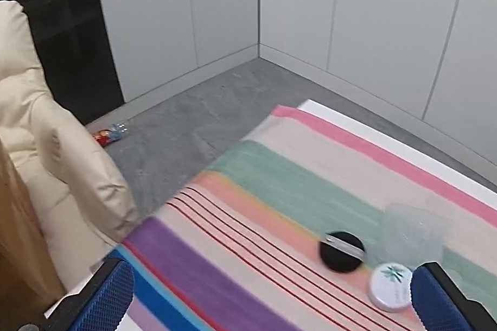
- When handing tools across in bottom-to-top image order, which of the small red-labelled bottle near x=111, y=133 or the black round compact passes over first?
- the black round compact
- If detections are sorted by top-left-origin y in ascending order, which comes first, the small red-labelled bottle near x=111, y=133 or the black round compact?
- the small red-labelled bottle
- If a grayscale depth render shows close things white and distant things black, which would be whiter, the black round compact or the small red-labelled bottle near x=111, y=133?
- the black round compact
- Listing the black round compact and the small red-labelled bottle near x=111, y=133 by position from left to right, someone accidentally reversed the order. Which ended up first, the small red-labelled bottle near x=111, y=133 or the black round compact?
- the black round compact
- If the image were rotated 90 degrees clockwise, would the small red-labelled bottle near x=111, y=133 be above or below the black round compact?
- above
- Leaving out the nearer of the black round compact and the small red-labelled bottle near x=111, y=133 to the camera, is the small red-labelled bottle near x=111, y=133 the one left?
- yes
